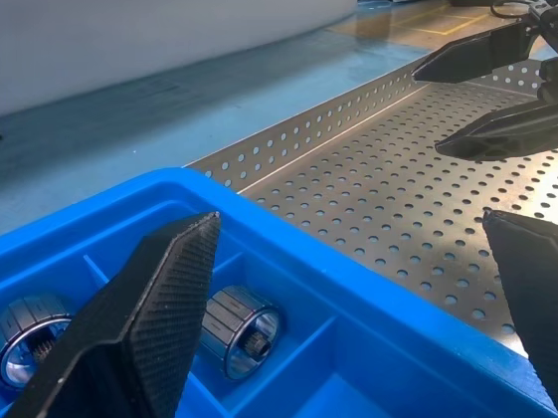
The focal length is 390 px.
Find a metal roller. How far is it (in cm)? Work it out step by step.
Location: (241, 321)
Edges: (217, 364), (257, 295)
Size in pixels = √((257 − 217)² + (364 − 295)²) = 80 px
Physical size ≈ 3.1 cm
Depth = focal length × physical size ÷ size in pixels = 390 × 3.1 ÷ 80 = 15.1 cm
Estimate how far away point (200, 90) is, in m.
0.484
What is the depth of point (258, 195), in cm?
29.7
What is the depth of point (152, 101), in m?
0.460
